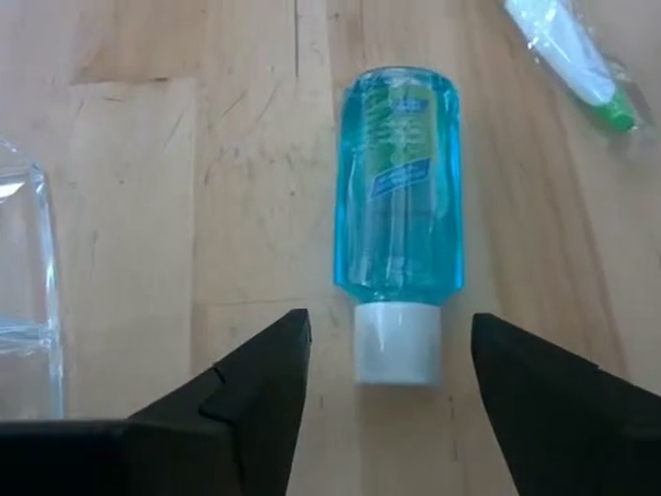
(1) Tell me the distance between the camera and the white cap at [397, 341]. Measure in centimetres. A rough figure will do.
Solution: About 11 cm
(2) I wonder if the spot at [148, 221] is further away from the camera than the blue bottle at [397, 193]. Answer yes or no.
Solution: Yes
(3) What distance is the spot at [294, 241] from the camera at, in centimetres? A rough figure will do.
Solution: About 14 cm
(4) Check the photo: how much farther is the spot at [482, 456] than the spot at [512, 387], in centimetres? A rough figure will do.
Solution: About 3 cm
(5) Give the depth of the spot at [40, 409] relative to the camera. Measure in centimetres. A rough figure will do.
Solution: About 13 cm
